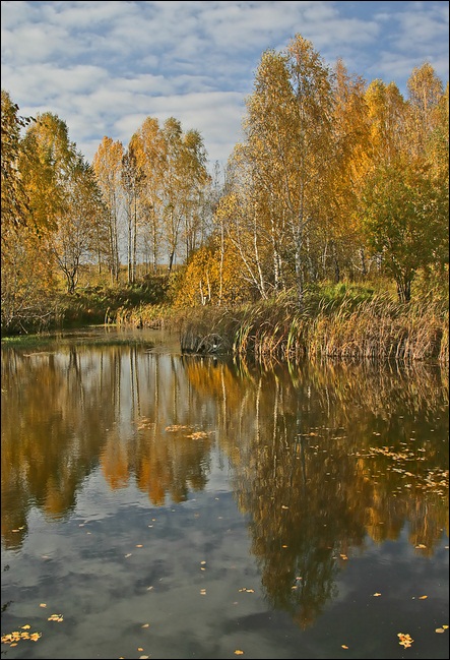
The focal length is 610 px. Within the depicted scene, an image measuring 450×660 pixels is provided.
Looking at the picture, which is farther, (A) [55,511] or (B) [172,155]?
(B) [172,155]

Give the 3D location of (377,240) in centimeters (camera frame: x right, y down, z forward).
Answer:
(485, -285, 1936)

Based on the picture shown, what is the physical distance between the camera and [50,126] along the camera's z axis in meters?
32.0

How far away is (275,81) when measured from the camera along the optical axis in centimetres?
2089

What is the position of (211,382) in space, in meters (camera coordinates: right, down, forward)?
(-0.30, 1.20, 13.84)

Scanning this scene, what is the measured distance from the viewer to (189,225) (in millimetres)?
37969

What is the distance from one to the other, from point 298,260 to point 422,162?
5.60 metres

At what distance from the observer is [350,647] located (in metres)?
3.53

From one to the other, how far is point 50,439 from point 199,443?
6.82 feet

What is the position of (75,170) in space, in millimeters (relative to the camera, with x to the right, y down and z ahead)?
(-8371, -8941, 34062)

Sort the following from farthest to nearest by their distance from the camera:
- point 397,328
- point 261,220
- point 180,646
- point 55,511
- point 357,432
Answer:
1. point 261,220
2. point 397,328
3. point 357,432
4. point 55,511
5. point 180,646

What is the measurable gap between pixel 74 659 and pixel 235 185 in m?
21.7

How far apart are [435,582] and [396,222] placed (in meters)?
16.0

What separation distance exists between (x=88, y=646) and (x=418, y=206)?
17.6 metres

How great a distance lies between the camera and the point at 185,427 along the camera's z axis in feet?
30.3

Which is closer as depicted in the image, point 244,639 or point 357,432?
point 244,639

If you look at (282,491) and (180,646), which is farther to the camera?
(282,491)

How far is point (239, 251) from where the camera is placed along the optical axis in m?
25.8

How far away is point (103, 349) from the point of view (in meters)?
21.2

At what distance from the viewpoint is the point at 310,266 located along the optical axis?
24.5 meters

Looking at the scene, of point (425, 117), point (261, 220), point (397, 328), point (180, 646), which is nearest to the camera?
point (180, 646)

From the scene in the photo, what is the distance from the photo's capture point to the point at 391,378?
1326 cm

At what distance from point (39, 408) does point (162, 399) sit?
231 cm
